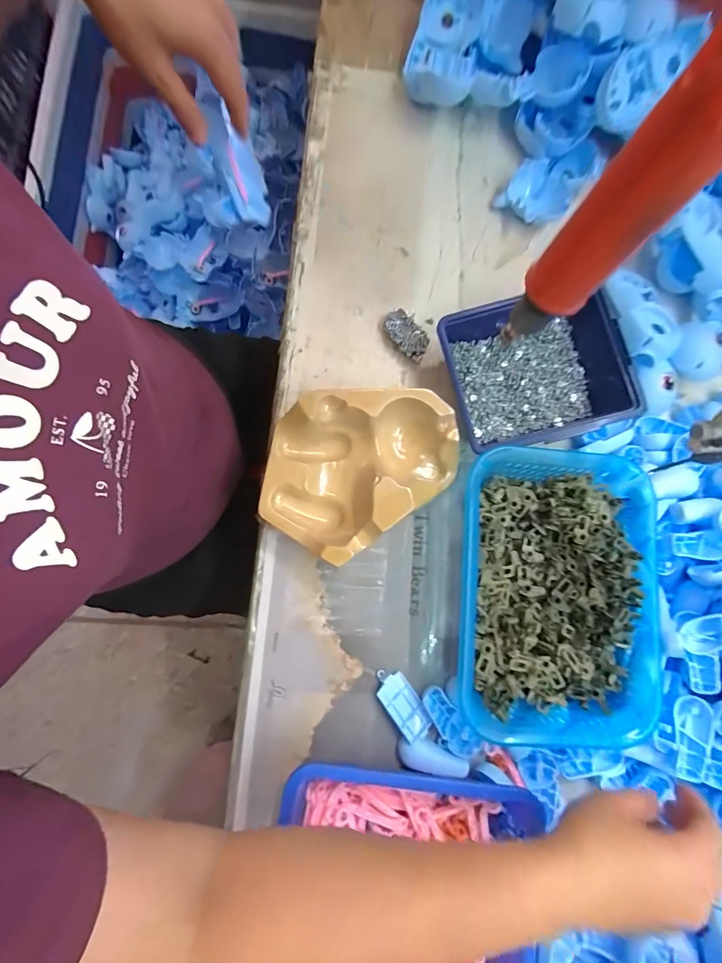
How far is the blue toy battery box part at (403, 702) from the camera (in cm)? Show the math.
Edges: (379, 670), (423, 738)
Real span ≈ 7.7 cm
Span in pixels = √((423 − 379)² + (738 − 670)²) = 81 px
Focal length ≈ 390 px
Depth = focal length × real span ÷ span in pixels = 390 × 7.7 ÷ 81 = 37.1 cm
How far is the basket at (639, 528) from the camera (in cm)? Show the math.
Edges: (559, 451), (559, 748)
Real span ≈ 28.3 cm
Span in pixels = 748 − 451 = 297 px
Depth = focal length × real span ÷ span in pixels = 390 × 28.3 ÷ 297 = 37.2 cm
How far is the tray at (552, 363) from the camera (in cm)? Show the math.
Edges: (453, 390), (625, 346)
Real span ≈ 17.8 cm
Span in pixels = √((625 − 453)² + (390 − 346)²) = 178 px
Depth = focal length × real span ÷ span in pixels = 390 × 17.8 ÷ 178 = 39.0 cm
